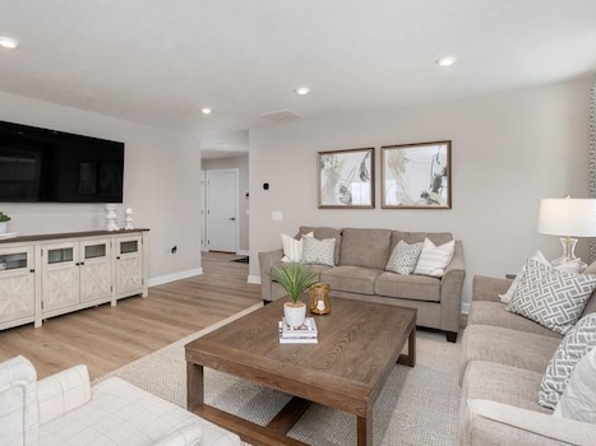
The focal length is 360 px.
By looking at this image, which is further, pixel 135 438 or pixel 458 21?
pixel 458 21

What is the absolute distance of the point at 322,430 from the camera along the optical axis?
6.42ft

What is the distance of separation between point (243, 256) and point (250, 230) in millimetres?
2851

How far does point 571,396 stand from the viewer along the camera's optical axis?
1218 millimetres

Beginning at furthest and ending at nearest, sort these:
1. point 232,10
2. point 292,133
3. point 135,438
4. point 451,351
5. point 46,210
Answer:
point 292,133 > point 46,210 > point 451,351 > point 232,10 > point 135,438

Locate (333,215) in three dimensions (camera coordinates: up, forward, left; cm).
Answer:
(10, 472, -44)

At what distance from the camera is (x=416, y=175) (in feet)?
13.9

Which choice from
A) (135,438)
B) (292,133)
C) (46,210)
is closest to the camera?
(135,438)

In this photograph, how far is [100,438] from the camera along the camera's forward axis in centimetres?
111

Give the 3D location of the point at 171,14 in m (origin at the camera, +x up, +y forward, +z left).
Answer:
(1.26, 2.00, 0.76)

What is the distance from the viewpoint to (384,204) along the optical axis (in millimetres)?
4409

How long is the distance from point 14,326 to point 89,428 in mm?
2846

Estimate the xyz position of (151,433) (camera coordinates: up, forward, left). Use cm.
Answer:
(-68, 115, 48)

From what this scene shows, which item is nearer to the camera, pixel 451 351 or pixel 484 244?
pixel 451 351

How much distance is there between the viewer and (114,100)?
142 inches

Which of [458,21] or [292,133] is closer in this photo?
[458,21]

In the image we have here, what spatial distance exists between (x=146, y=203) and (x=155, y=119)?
1.20 m

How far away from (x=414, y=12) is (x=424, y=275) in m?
2.33

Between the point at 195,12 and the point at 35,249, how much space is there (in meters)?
2.73

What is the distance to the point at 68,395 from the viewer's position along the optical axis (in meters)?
1.23

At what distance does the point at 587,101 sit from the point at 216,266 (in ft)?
18.3

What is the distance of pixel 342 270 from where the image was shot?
387 cm

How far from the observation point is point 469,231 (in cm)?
409
